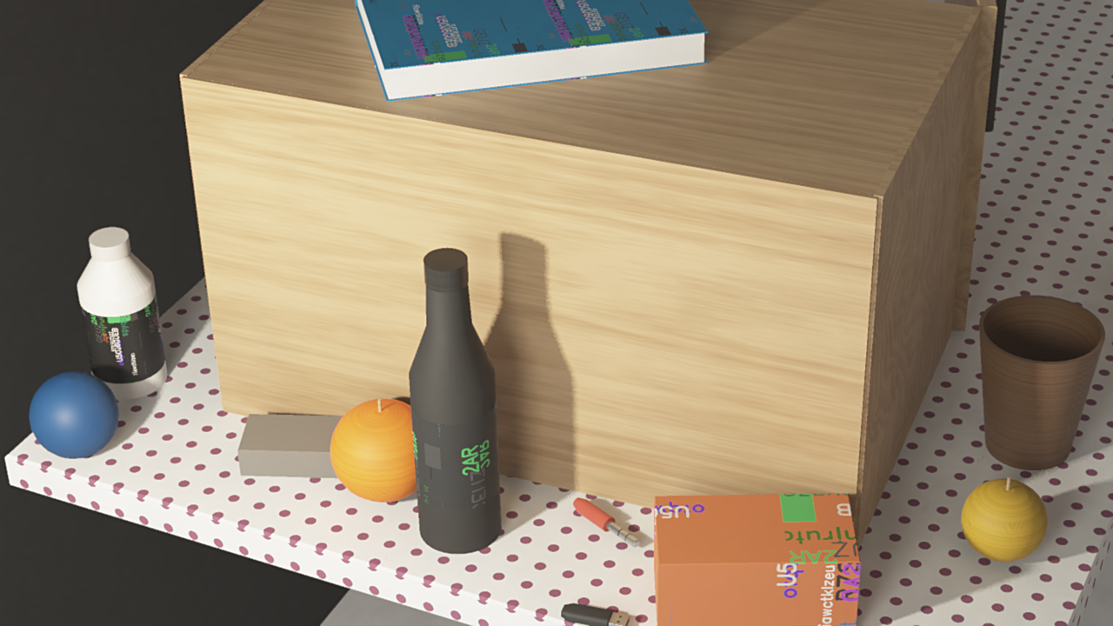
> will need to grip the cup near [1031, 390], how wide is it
0.08 meters
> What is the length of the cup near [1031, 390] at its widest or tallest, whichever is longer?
0.13 meters
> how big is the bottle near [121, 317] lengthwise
0.14 meters
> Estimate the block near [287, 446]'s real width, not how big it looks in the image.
0.07 meters
